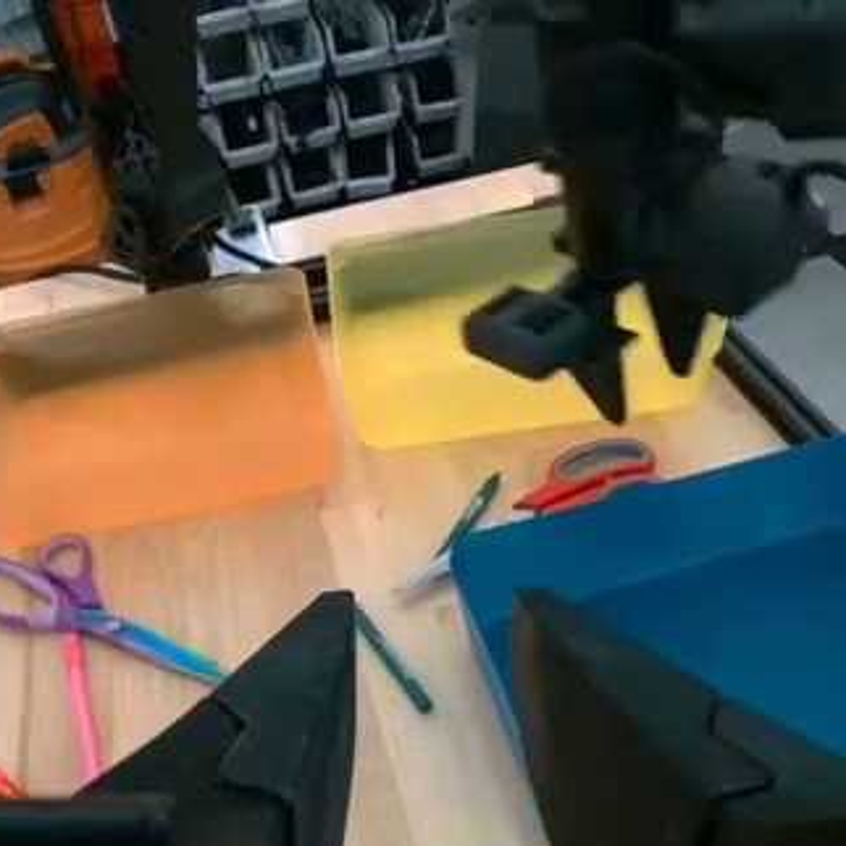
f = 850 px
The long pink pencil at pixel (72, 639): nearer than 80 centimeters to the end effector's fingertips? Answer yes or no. yes
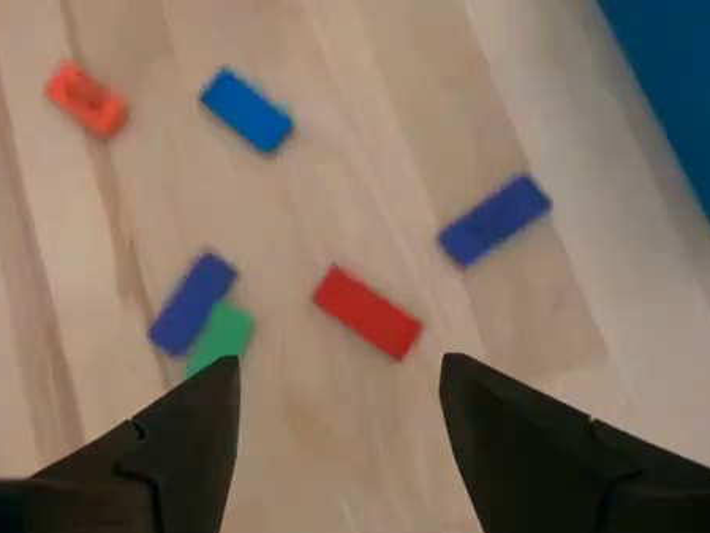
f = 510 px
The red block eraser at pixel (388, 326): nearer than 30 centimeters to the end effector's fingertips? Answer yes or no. yes
